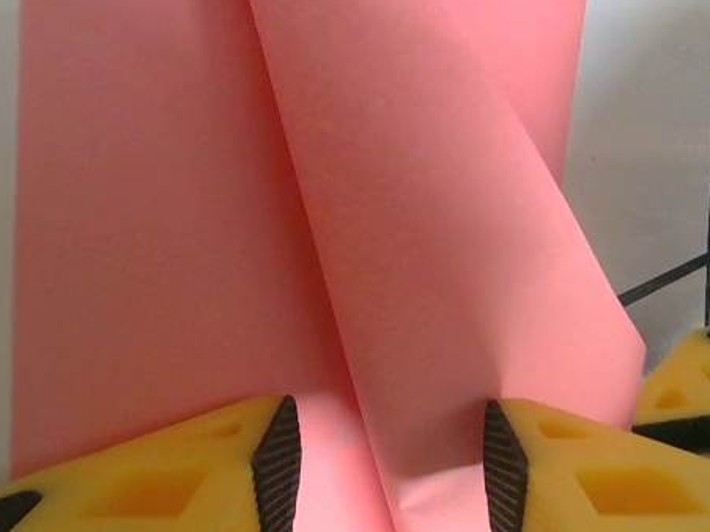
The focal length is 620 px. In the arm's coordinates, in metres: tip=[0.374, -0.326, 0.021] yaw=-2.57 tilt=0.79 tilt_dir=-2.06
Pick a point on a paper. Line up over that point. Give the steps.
Paper: at (332, 233)
Going straight down, the gripper lands at: (360, 409)
Error right in the picture: about -0.005 m
Error up in the picture: about 0.028 m
Picture right, in the arm's axes = (cos(yaw), sin(yaw)) = (cos(-2.57), sin(-2.57)) = (-0.841, -0.541)
Picture up, in the arm's axes = (-sin(yaw), cos(yaw)) = (0.541, -0.841)
Move = error right * picture right + error up * picture up = -0.005 * (-0.841, -0.541) + 0.028 * (0.541, -0.841) = (0.019, -0.021) m
New position = tip + move = (0.374, -0.326) + (0.019, -0.021) = (0.393, -0.347) m
Length of the move = sqrt(0.019^2 + (-0.021)^2) = 0.028 m
Lined up already (within 0.02 m)? 0.028 >= 0.02, so no
